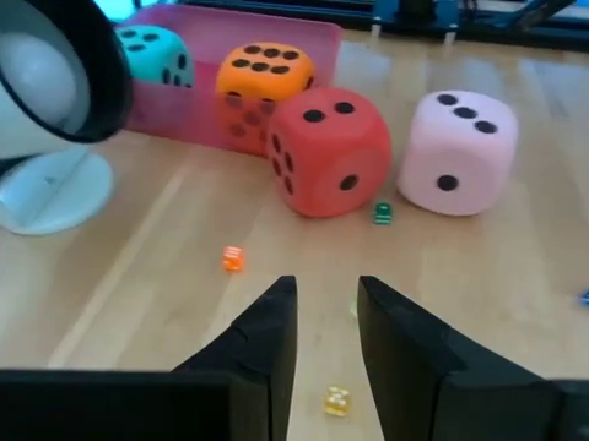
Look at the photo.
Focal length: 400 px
Operator: Estimate the distance between the camera and pixel [317, 301]. (Unit: centimetres)
Robot: 29 cm
Operator: I'd like the distance from the camera to pixel [123, 202]. (Unit: centimetres)
Robot: 36 cm
Operator: Please give distance of pixel [522, 279] from pixel [123, 202]. (Unit: centimetres)
Robot: 34 cm
Operator: how far behind pixel [568, 342], depth-wise, is pixel [529, 223], in centimetres?
Robot: 8 cm
